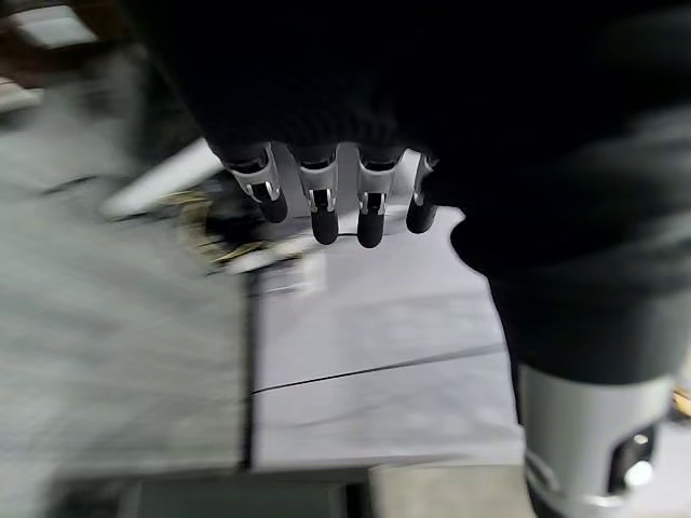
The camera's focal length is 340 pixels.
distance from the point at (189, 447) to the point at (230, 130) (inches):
37.1
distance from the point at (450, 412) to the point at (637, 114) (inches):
31.5
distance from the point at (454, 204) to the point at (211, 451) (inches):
39.6
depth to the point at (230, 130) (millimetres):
82
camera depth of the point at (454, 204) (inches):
2.8
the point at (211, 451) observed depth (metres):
0.877
